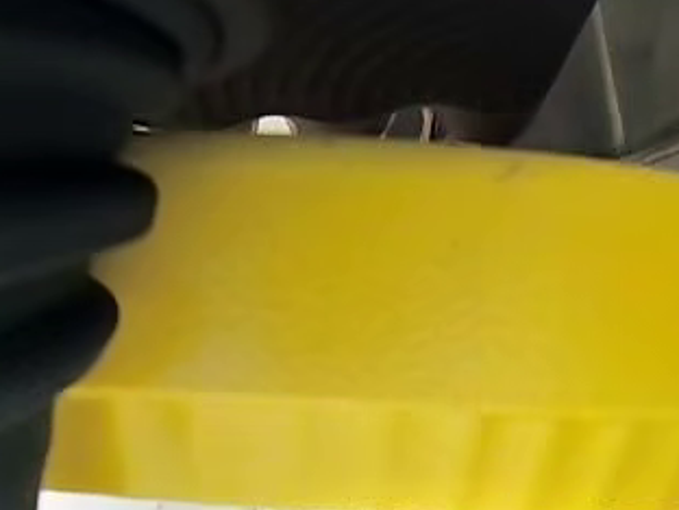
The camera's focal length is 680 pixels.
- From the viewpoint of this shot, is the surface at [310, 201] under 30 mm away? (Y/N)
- N
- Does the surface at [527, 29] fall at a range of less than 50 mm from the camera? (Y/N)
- N
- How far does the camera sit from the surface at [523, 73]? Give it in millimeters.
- 99 mm
